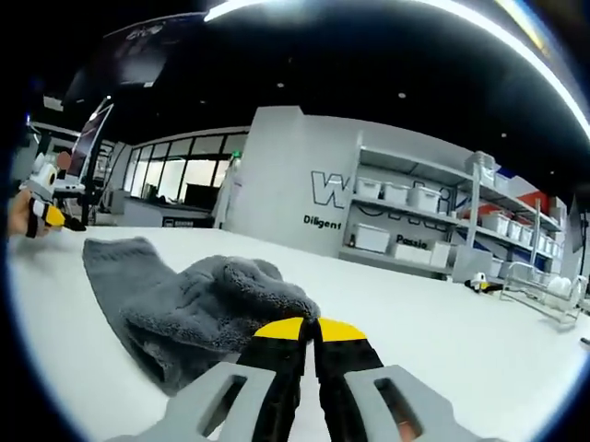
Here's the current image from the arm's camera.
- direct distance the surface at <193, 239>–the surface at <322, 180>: 2.23m
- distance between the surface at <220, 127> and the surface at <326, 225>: 3.13m
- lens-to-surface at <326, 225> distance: 2.64m
